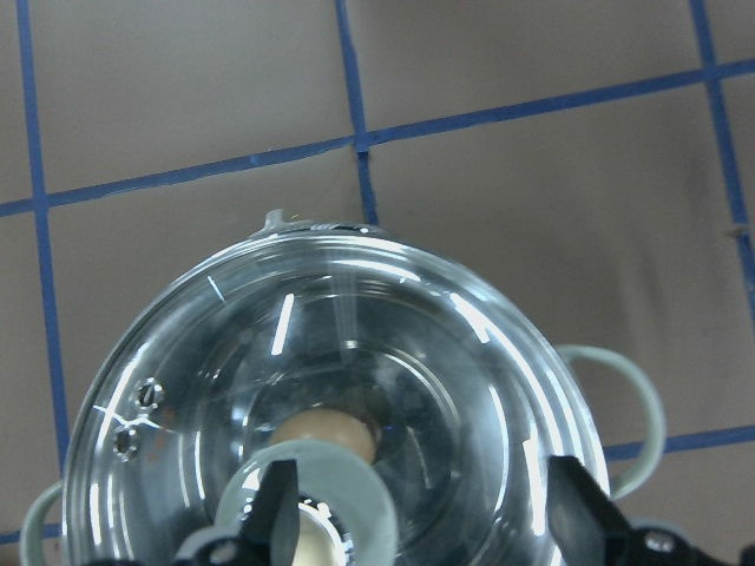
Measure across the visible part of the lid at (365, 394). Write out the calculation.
Actual span ~ 22.4 cm
Endpoints: (89, 393), (581, 395)
Span in pixels = sqrt((581 - 89)**2 + (395 - 393)**2) = 492 px
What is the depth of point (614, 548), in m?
0.110
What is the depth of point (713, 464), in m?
0.348
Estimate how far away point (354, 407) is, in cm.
32.6
